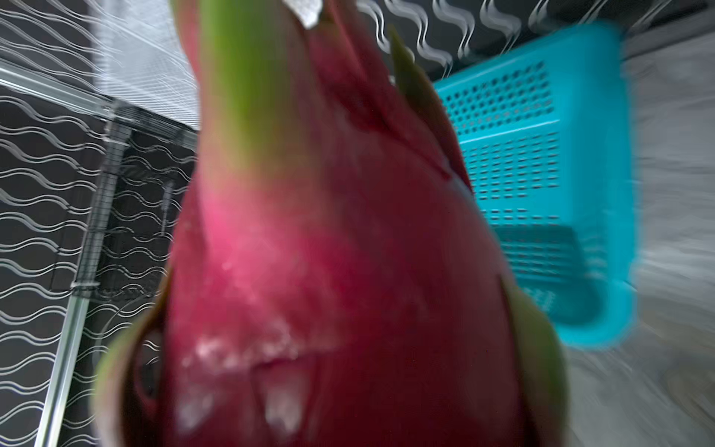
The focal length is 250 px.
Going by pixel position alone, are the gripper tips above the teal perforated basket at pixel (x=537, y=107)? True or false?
false

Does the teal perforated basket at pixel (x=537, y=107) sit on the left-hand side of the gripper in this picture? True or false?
false

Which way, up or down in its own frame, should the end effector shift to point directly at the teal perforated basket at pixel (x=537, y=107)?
up

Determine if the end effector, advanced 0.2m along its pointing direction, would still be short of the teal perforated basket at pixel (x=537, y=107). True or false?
true

